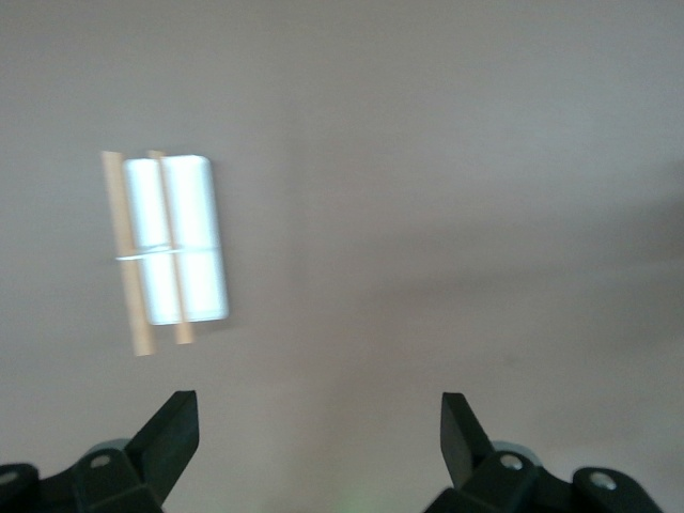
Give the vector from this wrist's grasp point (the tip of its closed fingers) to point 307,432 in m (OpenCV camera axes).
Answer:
(-0.051, 0.214, 0.501)

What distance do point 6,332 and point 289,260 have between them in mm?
425

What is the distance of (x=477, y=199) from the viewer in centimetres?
63.4

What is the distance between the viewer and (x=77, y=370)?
0.618 metres

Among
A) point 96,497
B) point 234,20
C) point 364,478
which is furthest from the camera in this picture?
point 364,478

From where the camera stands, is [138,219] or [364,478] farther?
[364,478]

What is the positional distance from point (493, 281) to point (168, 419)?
23.71 inches

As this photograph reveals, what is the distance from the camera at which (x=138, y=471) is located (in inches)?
4.40

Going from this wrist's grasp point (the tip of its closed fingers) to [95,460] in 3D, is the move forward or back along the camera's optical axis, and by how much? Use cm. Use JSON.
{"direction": "back", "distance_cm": 6.0}

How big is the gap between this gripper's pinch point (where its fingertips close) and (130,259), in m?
0.451

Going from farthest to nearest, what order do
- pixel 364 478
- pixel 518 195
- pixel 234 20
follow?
pixel 364 478 → pixel 518 195 → pixel 234 20

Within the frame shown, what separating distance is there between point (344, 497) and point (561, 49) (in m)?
0.785

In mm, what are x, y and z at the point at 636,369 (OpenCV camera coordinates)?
(498, 185, 701)

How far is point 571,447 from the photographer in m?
0.713

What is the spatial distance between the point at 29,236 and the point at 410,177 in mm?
557

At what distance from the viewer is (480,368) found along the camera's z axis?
676mm

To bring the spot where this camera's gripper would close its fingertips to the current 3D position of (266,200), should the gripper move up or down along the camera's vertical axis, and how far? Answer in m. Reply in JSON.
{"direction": "up", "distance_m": 0.151}

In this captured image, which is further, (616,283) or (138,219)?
(616,283)

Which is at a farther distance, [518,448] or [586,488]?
[518,448]

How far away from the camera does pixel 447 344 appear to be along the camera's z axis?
665 mm

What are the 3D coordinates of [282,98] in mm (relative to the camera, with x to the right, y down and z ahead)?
(-89, -231, 588)

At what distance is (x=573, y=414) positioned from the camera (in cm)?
70.4

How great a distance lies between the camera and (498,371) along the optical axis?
0.680 m

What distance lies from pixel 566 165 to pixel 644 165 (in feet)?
0.428

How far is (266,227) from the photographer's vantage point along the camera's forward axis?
612 mm

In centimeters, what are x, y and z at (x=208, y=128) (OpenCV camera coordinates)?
(-19.3, -18.8, 58.5)

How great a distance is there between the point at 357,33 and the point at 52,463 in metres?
0.792
